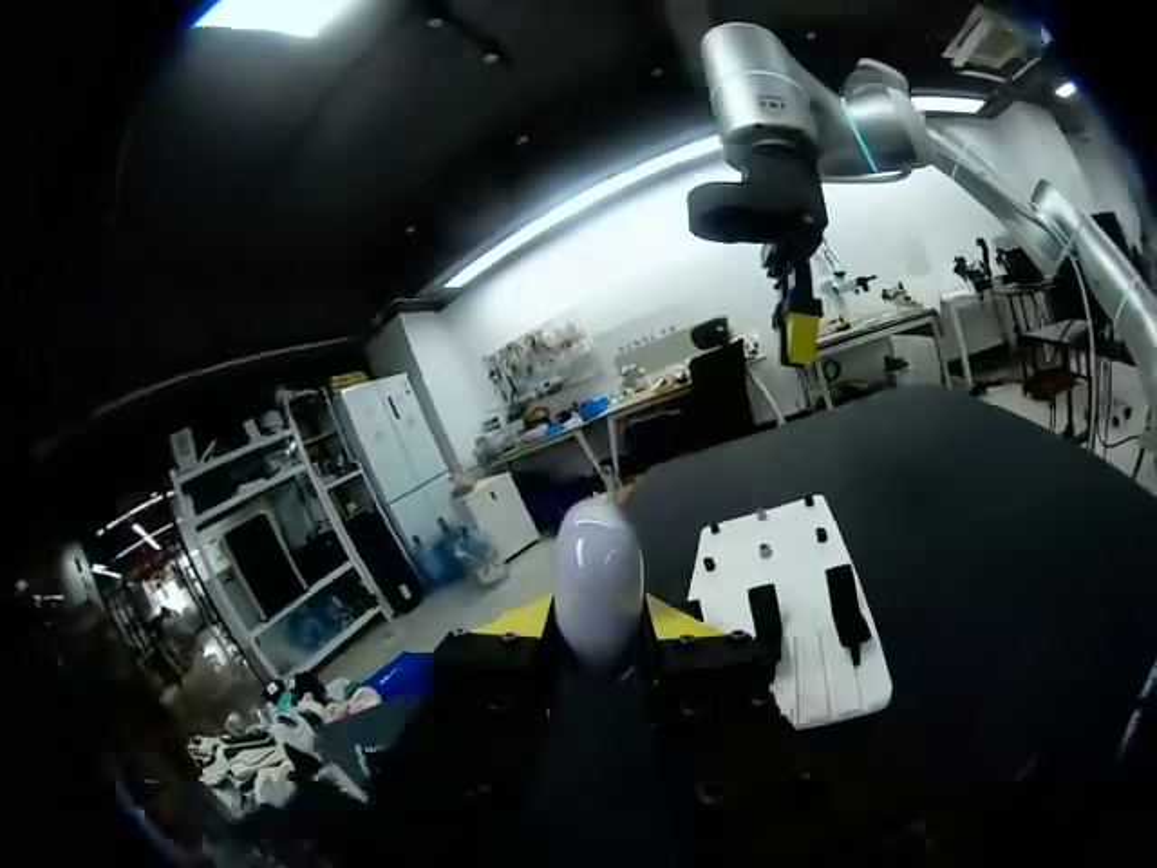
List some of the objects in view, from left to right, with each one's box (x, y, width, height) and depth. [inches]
1. white refrigerator: [336, 374, 121, 176], 118.0 in
2. white cabinet: [378, 374, 69, 111], 131.0 in
3. white cabinet: [459, 474, 80, 87], 110.9 in
4. white workbench: [488, 356, 298, 134], 113.0 in
5. black office chair: [685, 318, 71, 130], 83.2 in
6. white plastic board: [689, 495, 204, 234], 7.2 in
7. white workbench: [801, 307, 150, 102], 70.8 in

